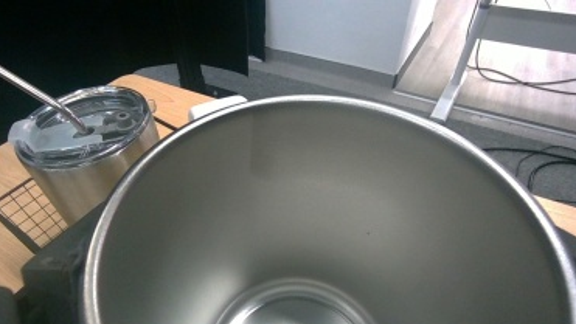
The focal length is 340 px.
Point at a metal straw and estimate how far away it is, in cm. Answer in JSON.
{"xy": [28, 87], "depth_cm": 20.6}
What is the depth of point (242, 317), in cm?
11.3
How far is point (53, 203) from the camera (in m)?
0.231
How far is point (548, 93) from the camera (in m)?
1.699
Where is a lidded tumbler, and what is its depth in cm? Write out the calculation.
Position in the image: (86, 155)
Edge pixels: (35, 180), (143, 98)
Apparent span = sqrt((143 - 35)^2 + (180 - 98)^2) = 136 px
True span ≈ 8.5 cm
Depth = focal length * true span / apparent span = 340 * 8.5 / 136 = 21.2 cm
